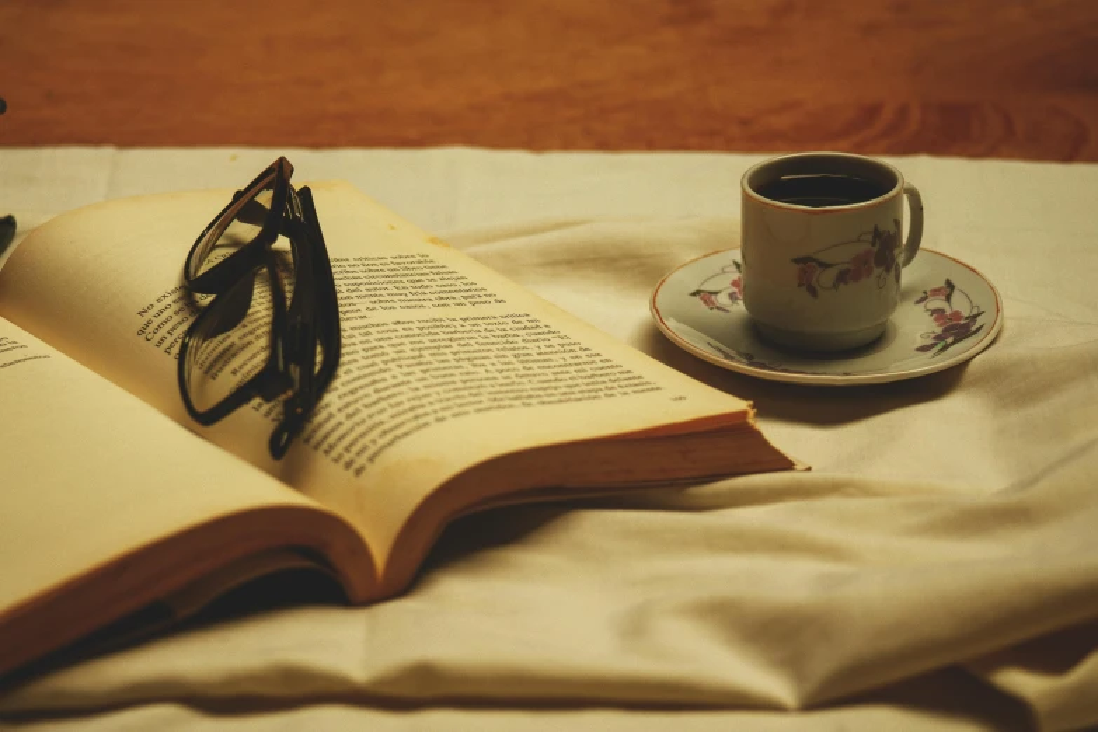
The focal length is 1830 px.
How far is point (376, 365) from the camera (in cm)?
55.9
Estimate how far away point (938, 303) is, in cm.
65.8
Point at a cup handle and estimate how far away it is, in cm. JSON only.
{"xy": [915, 223], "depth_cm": 65.4}
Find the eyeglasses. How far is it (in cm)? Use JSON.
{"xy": [260, 309], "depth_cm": 58.9}
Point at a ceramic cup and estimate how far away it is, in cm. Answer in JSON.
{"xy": [825, 247], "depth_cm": 61.3}
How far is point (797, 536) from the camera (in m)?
0.532
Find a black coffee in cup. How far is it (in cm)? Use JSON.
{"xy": [822, 190], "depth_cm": 64.1}
